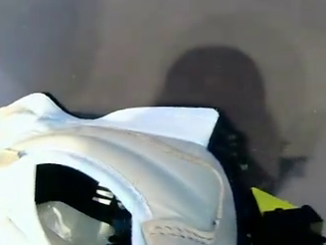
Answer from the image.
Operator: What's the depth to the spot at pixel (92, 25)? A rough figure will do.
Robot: 15 centimeters.
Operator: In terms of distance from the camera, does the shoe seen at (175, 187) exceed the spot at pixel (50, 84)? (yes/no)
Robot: No.
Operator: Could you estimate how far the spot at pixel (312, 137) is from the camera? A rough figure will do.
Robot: 12 centimeters.
